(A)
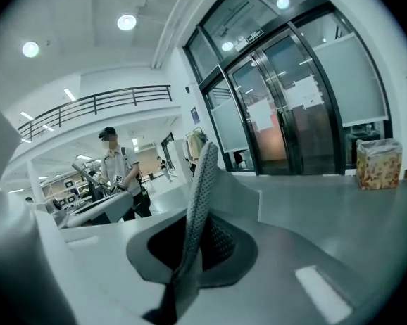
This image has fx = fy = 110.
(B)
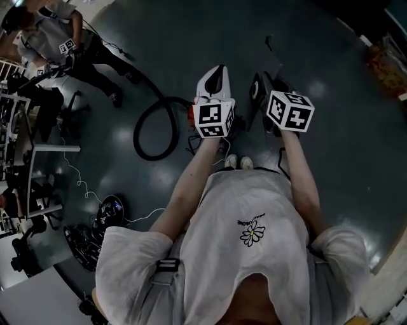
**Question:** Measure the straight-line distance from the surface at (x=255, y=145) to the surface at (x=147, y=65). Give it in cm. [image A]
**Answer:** roughly 478 cm

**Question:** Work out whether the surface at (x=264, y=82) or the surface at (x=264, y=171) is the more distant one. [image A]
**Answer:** the surface at (x=264, y=171)

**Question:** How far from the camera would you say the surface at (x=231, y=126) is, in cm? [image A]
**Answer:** roughly 245 cm

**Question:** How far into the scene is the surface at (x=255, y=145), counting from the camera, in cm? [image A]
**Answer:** roughly 213 cm

